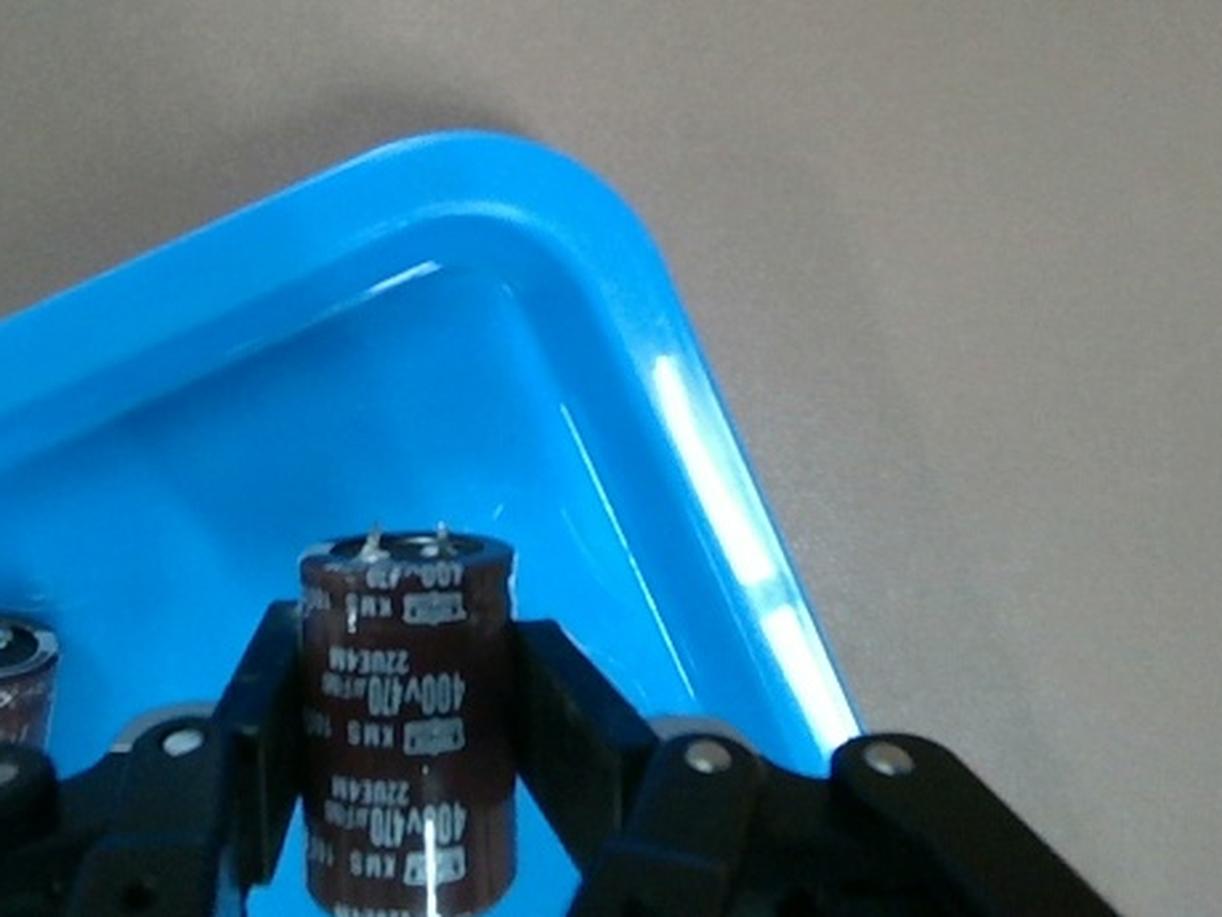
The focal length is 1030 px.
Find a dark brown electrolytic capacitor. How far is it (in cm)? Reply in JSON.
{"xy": [407, 612], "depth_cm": 13.0}
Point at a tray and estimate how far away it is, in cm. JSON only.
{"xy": [436, 333], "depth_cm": 19.5}
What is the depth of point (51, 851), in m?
0.106
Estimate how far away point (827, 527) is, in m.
0.207
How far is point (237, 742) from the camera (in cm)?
11.7
